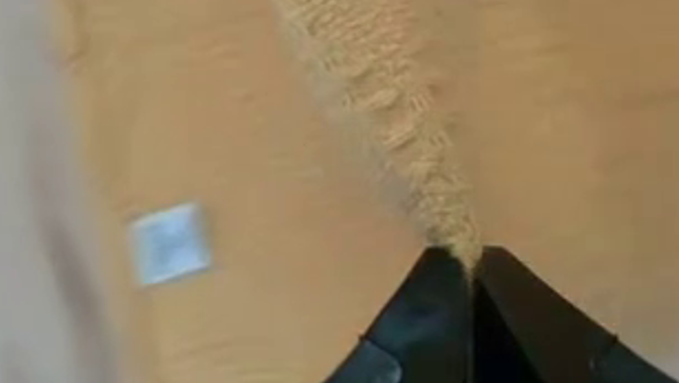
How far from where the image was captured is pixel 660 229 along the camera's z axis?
0.736 feet

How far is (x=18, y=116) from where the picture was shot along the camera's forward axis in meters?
0.297

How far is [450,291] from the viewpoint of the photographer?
3.30 inches

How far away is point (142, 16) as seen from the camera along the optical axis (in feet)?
0.921

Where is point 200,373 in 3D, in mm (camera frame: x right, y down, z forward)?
(-50, 66, 274)

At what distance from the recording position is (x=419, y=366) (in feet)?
0.220

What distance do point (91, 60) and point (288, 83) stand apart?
3.25 inches

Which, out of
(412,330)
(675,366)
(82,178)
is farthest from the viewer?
(82,178)

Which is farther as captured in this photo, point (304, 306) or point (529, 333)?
point (304, 306)

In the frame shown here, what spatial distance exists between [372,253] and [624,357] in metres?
0.187

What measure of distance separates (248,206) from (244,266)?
0.071 feet

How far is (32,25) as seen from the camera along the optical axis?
0.296 metres

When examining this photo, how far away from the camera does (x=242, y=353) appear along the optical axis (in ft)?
0.881

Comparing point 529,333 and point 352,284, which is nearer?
point 529,333

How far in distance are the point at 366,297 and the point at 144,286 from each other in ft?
0.283

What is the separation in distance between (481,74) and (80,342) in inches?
7.18

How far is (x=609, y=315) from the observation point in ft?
0.751

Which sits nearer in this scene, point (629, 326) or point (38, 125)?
point (629, 326)

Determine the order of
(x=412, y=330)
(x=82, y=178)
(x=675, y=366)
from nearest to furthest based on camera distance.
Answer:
(x=412, y=330)
(x=675, y=366)
(x=82, y=178)

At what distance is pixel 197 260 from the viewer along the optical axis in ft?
0.898

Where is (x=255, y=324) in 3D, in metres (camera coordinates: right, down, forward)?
(-0.030, 0.048, 0.267)

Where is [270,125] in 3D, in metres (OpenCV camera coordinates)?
(-0.024, -0.024, 0.265)

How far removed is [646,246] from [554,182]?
0.118 ft
